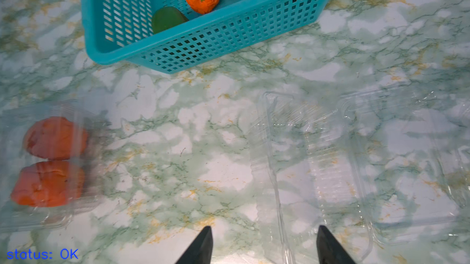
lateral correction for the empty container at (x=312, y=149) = Right 77 mm
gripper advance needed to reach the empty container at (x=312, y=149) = 165 mm
